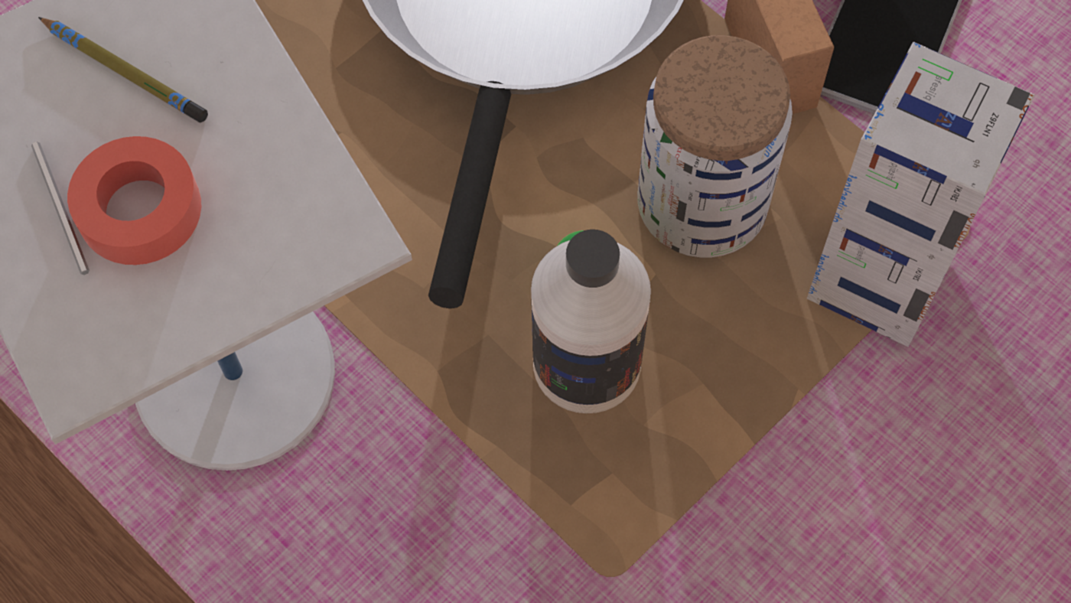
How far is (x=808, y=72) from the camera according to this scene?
1072 mm

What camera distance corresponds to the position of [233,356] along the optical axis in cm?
100.8

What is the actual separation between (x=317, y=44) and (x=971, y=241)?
47.0 cm

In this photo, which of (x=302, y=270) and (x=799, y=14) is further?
(x=799, y=14)

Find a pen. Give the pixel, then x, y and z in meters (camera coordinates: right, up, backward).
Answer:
(126, 70), at (-0.202, 0.114, -0.804)

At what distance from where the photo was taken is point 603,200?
1.092 metres

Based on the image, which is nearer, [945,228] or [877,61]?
[945,228]

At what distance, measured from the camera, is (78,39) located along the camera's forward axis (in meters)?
0.811

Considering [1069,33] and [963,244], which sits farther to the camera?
[1069,33]

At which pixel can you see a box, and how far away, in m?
[787,42], 1.054 m

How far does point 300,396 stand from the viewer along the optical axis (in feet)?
3.374

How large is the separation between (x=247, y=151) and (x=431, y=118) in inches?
13.35

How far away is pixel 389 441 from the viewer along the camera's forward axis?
1.024 meters

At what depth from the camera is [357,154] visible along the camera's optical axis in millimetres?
1109

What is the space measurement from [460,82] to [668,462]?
1.017ft

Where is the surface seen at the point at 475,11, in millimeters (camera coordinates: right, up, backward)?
(-43, 206, -1152)

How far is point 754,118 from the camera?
955 mm

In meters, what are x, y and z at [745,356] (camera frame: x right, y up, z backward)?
(0.135, -0.036, -1.044)

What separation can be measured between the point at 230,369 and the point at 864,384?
1.315ft
